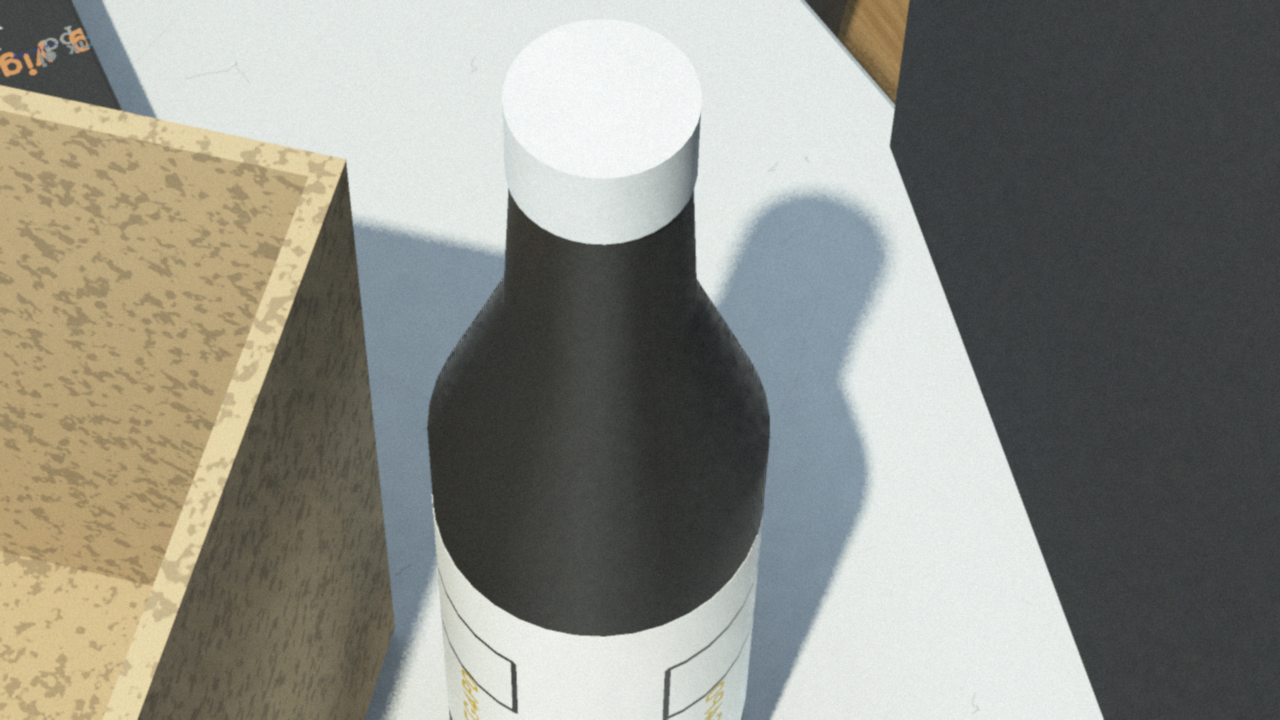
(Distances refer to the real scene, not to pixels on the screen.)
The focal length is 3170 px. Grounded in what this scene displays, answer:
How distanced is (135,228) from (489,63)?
0.708 ft

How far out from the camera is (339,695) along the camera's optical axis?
640 mm

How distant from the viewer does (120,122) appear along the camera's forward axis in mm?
546

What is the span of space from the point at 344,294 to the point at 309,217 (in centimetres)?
3.1

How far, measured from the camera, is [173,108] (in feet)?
2.50

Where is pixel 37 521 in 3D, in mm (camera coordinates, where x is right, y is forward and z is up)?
(-128, 674, -34)

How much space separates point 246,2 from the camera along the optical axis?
0.78m

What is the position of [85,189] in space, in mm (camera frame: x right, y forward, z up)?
(-98, 561, 30)

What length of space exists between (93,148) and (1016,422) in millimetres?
180

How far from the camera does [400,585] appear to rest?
27.27 inches

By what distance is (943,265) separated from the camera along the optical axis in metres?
0.63

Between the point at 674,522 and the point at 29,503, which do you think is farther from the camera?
the point at 29,503

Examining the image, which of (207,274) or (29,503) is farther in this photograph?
(29,503)

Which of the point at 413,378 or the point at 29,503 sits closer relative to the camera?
the point at 29,503

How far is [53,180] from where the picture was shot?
56.1 cm

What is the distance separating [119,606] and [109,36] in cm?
16.1

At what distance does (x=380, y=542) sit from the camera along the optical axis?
64.8cm

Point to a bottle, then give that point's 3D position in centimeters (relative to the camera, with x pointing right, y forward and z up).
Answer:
(598, 414), at (-0.7, 51.7, -0.9)
